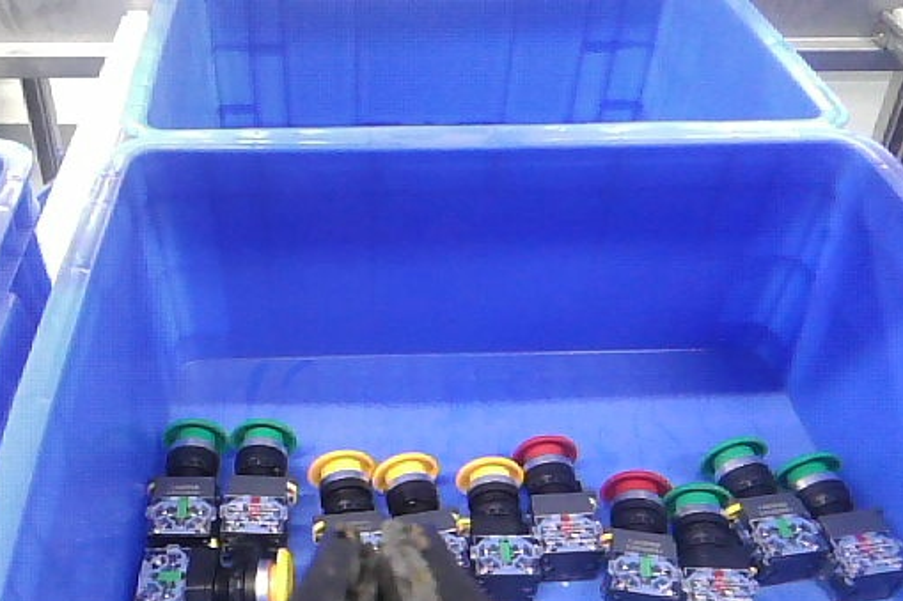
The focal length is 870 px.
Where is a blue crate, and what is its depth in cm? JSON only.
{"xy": [226, 62], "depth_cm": 76.9}
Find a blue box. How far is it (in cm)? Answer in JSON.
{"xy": [644, 293], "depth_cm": 56.3}
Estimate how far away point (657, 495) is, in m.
0.475
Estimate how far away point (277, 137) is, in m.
0.488
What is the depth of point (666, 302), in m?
0.569
